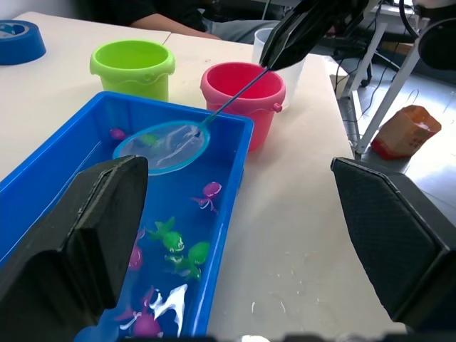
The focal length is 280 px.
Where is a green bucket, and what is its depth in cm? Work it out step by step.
Location: (129, 74)
Endpoints: (90, 58), (172, 74)
Size in the image = √((172 - 90)² + (74 - 58)²) = 84 px
Actual size ≈ 10.9 cm
Distance = focal length × actual size / size in the image = 280 × 10.9 / 84 = 36.3 cm
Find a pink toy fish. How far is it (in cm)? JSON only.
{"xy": [212, 189], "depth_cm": 32.3}
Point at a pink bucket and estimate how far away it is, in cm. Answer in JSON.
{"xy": [225, 78], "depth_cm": 40.2}
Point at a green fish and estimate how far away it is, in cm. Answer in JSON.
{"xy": [172, 239], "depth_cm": 26.5}
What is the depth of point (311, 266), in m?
0.276
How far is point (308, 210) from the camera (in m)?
0.329
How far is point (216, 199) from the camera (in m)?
0.317
